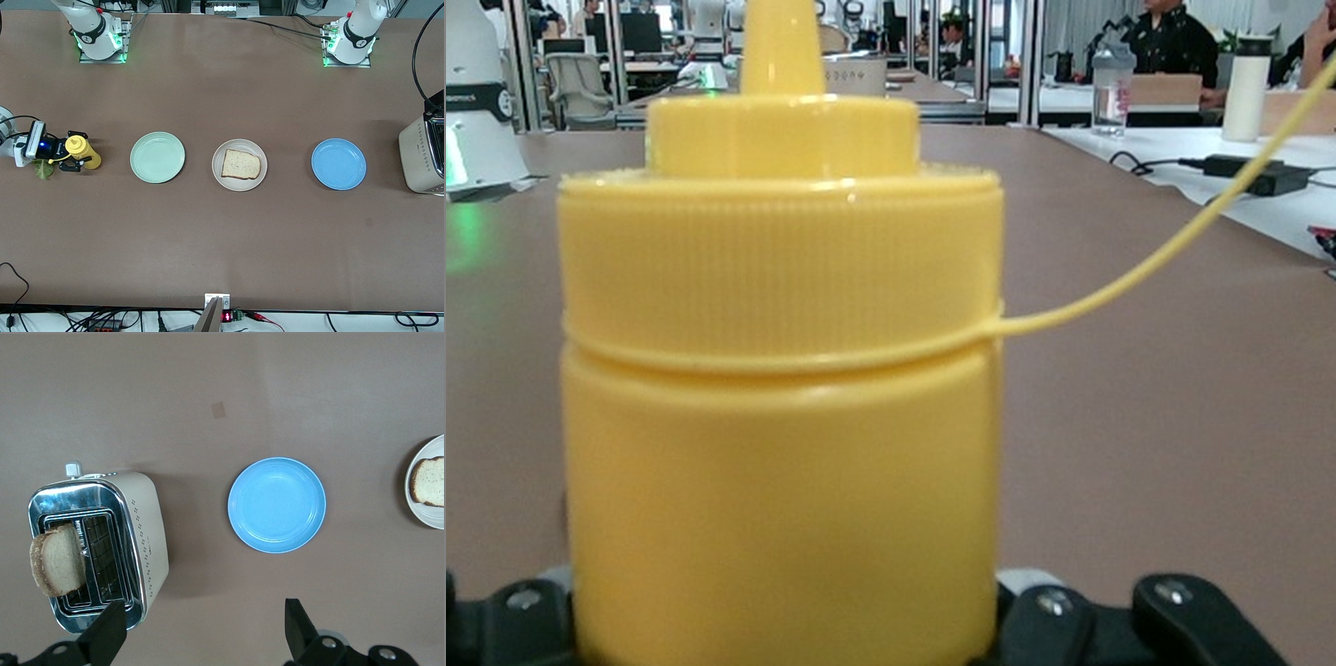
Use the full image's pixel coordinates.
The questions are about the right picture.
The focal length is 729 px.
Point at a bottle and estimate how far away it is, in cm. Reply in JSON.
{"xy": [782, 428], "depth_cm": 8.1}
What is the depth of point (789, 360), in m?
0.080
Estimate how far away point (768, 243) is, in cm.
7.8
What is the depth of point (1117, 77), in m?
1.562
